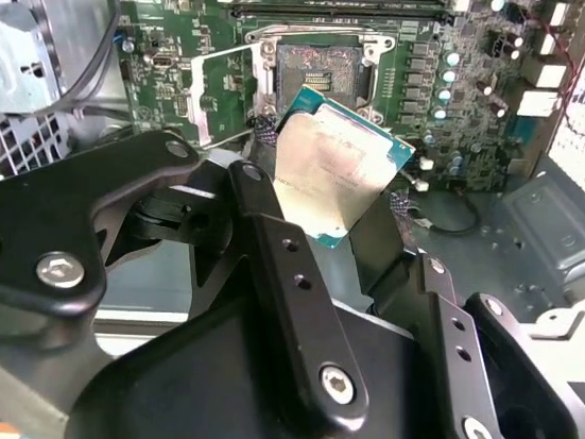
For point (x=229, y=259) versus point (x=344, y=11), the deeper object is point (x=344, y=11).
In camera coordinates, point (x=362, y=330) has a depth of 85mm.
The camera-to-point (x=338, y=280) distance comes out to 273mm.
